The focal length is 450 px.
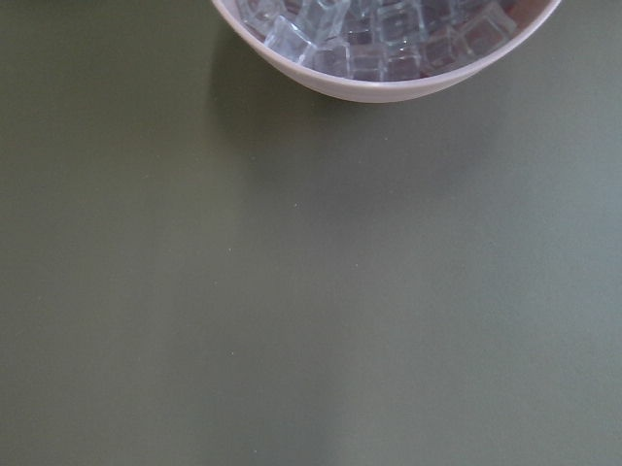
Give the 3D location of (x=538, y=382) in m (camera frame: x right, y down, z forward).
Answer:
(0.146, 0.098, 0.290)

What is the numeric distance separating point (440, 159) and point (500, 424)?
177mm

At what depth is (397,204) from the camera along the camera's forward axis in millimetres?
303

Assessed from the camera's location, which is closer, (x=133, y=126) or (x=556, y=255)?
(x=556, y=255)

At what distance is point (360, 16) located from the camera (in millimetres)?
266

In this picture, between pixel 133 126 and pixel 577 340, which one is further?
pixel 133 126

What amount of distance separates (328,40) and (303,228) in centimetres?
11.9

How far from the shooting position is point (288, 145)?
12.23 inches

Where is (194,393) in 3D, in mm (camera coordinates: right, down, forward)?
(-79, 109, 302)

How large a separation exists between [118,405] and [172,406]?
0.038m

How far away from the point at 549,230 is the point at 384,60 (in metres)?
0.155

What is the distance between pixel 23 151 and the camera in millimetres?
321

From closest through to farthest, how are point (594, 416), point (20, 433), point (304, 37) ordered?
point (304, 37), point (594, 416), point (20, 433)

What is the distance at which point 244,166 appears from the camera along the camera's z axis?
1.022 ft

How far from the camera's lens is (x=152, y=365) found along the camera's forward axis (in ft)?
1.002

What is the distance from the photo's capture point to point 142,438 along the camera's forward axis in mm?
302

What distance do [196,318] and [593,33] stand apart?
13.10 inches

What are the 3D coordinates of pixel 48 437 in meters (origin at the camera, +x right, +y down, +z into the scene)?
(-0.181, 0.141, 0.306)

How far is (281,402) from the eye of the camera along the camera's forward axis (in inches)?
11.75

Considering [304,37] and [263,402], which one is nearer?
[304,37]

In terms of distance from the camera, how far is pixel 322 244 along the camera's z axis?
0.999 feet

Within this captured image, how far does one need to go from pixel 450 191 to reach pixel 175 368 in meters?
0.221

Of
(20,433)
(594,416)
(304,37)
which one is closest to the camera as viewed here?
(304,37)
